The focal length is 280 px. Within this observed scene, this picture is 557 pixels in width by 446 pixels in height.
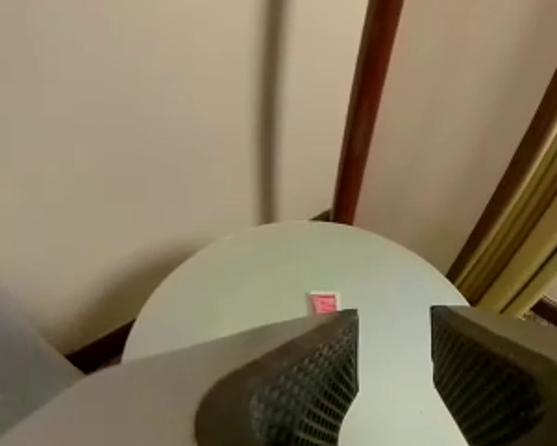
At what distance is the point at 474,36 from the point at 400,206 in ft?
2.016

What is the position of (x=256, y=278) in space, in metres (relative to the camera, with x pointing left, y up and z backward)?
(0.033, -0.079, -0.427)

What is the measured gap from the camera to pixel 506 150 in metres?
0.540

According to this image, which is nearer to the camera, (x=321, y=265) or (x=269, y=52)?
(x=321, y=265)

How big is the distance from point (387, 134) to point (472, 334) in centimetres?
88.2

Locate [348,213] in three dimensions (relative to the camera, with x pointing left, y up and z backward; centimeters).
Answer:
(-17.3, 2.1, -69.9)

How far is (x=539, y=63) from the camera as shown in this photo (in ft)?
1.237

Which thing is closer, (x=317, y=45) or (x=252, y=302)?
(x=252, y=302)

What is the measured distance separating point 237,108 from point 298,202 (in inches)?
19.33

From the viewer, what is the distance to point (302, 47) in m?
0.659

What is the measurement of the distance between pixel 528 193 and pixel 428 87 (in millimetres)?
437

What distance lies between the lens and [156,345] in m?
0.360

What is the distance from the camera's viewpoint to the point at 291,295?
411mm

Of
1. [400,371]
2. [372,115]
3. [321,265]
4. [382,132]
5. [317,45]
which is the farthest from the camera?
[382,132]

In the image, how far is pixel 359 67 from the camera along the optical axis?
448 millimetres

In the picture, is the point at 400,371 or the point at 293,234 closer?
the point at 400,371

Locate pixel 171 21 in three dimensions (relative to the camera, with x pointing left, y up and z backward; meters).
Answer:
(0.227, 0.350, -0.462)

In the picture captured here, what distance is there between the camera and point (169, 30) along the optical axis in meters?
0.472

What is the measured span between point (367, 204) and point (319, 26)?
0.666 m

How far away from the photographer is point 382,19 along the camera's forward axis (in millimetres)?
373

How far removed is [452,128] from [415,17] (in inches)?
13.63

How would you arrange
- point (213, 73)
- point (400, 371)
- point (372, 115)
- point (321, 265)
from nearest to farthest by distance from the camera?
point (400, 371) → point (321, 265) → point (372, 115) → point (213, 73)

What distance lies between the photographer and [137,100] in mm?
530
